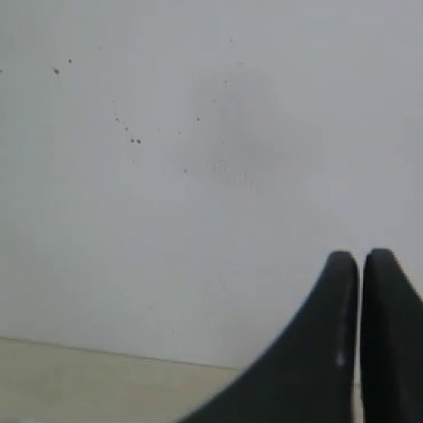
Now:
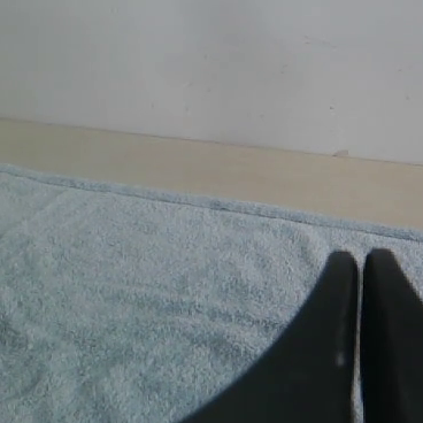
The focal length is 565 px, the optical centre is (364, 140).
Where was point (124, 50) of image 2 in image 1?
[137, 281]
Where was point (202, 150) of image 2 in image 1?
[215, 380]
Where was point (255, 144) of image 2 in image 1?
hidden
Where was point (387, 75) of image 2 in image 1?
hidden
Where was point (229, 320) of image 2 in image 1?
out of view
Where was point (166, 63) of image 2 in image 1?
[178, 294]
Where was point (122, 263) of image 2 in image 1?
out of view
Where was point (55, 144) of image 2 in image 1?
[68, 381]
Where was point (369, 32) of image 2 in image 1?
hidden
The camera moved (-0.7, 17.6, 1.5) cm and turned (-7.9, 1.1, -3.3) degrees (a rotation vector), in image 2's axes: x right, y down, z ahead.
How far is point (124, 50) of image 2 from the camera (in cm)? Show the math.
Match in image 1: (137, 281)
Lens distortion: small
Without the rotation = (137, 281) rotated by (7.9, -1.1, 3.3) degrees = (124, 188)
Parallax in y = 188 − 50 = 138 px
Pixels from centre = 188 − 140 = 48 px
Depth = (focal length × move down − pixels from centre × move ahead) / parallax = (565 × 17.6 − 48 × 1.5) / 138 = (9944 − 72) / 138 = 9872 / 138 = 71.5 cm
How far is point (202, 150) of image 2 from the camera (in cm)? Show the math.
Match in image 1: (215, 380)
Lens distortion: small
Without the rotation = (215, 380) rotated by (7.9, -1.1, 3.3) degrees = (200, 285)
Parallax in y = 285 − 150 = 135 px
Pixels from centre = 285 − 140 = 145 px
Depth = (focal length × move down − pixels from centre × move ahead) / parallax = (565 × 17.6 − 145 × 1.5) / 135 = (9944 − 217.5) / 135 = 9726.5 / 135 = 72.0 cm
